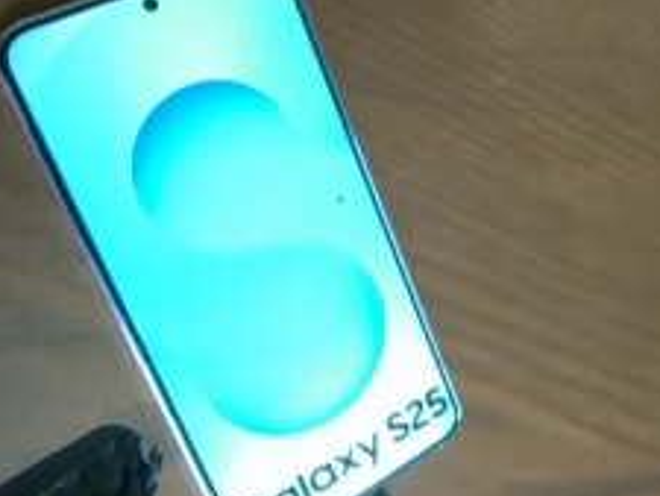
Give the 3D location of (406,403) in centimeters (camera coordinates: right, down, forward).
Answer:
(2.2, 4.3, 27.1)

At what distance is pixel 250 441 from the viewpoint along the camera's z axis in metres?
0.253

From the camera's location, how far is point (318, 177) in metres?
0.249

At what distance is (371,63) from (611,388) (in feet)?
0.453

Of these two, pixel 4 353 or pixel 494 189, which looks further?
pixel 494 189

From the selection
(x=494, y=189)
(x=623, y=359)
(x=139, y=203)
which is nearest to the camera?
(x=139, y=203)

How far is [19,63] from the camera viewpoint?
21.9 cm

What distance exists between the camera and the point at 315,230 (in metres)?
0.251

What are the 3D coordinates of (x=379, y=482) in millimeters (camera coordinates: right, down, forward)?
(15, 64, 271)

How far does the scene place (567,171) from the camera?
29.1 centimetres

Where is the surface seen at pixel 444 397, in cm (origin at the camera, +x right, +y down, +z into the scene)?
(3.3, 4.2, 27.6)

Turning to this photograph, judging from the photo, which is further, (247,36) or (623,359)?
(623,359)

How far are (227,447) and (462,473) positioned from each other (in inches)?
3.08

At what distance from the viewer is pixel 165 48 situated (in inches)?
8.99

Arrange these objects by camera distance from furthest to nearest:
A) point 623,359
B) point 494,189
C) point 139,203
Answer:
point 623,359, point 494,189, point 139,203

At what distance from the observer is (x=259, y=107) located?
9.42 inches

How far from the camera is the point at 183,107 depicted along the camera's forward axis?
0.762 feet

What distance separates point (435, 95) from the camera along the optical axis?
0.268 metres

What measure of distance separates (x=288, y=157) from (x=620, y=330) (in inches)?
5.31

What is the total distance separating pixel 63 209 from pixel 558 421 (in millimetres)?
164

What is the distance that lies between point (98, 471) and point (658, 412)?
0.870 feet
